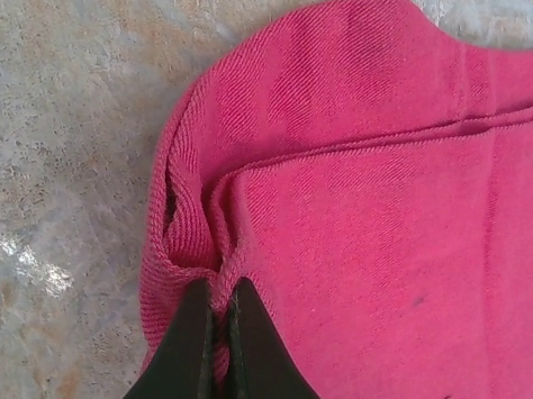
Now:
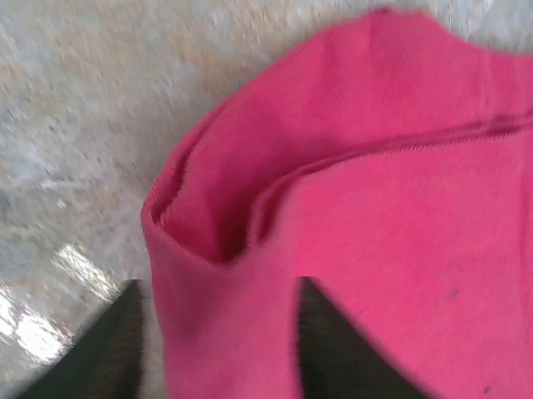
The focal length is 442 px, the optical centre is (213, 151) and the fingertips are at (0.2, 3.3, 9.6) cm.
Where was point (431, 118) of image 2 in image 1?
[405, 114]
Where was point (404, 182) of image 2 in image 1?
[374, 183]
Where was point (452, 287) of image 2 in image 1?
[417, 294]
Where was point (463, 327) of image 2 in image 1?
[427, 335]
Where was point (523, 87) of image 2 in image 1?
[494, 83]
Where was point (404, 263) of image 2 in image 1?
[370, 270]
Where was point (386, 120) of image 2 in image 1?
[359, 114]
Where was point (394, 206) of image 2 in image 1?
[362, 208]
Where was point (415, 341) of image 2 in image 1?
[378, 351]
